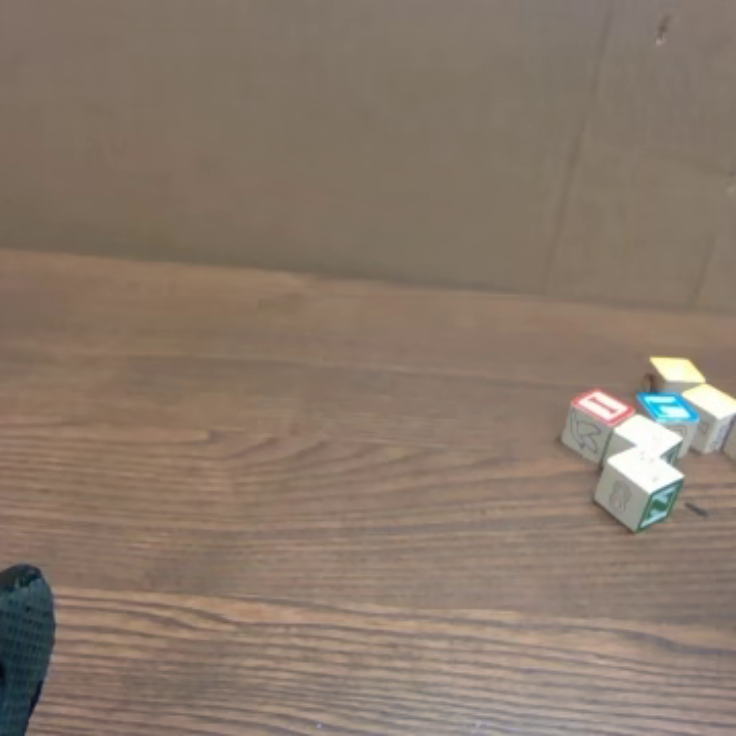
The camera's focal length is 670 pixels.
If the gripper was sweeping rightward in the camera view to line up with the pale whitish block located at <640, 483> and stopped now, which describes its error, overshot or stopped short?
stopped short
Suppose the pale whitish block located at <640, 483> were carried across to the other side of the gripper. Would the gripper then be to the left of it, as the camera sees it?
no
